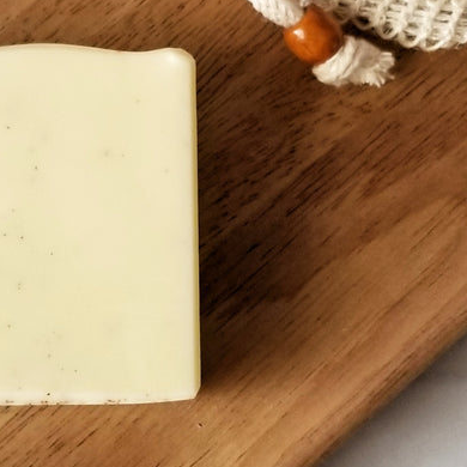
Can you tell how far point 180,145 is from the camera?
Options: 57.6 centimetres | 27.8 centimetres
27.8 centimetres
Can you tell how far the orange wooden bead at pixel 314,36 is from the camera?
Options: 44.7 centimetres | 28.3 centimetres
28.3 centimetres
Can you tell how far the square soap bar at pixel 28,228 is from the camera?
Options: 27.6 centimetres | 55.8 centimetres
27.6 centimetres
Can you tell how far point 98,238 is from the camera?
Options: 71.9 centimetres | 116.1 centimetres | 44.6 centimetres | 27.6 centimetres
27.6 centimetres
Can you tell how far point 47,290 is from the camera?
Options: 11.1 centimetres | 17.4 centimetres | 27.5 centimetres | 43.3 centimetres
27.5 centimetres
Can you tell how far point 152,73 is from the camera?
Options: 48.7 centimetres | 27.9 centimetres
27.9 centimetres
